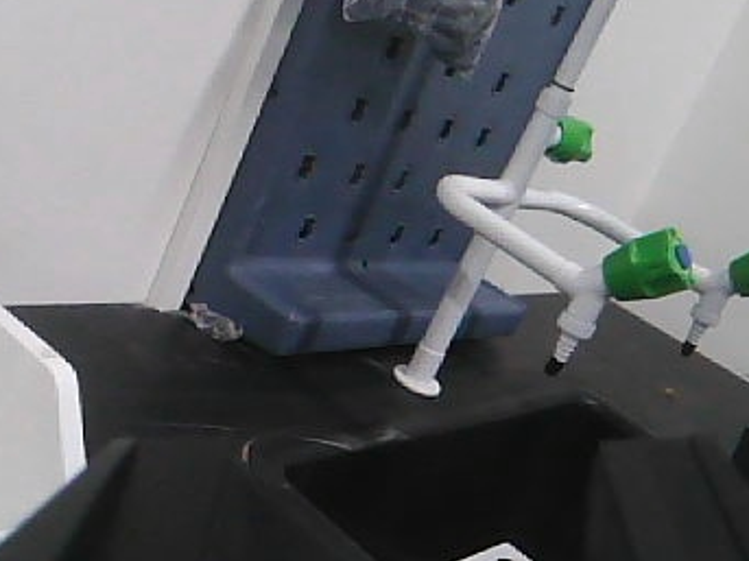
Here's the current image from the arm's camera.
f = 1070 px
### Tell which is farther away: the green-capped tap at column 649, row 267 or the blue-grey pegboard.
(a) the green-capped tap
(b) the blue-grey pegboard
b

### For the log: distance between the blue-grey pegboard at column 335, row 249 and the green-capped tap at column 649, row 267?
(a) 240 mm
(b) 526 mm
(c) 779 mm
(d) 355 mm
d

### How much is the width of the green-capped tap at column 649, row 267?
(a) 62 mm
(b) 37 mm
b

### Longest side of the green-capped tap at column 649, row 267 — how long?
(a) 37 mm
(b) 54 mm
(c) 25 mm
b

